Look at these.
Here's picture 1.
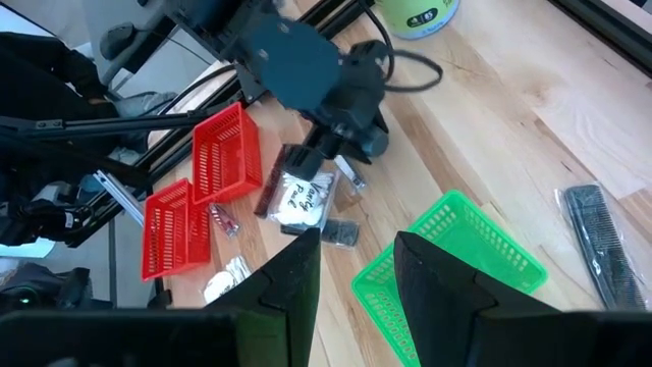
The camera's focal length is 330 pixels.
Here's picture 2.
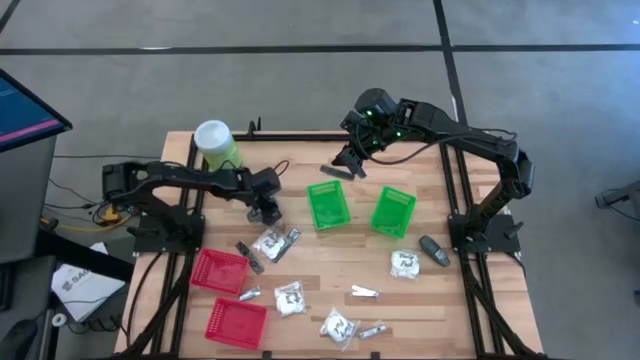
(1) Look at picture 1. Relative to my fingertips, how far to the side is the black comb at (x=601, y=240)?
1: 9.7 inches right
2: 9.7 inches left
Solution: 1
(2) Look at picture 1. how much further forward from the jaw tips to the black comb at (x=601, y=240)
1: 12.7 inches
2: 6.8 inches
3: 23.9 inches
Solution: 2
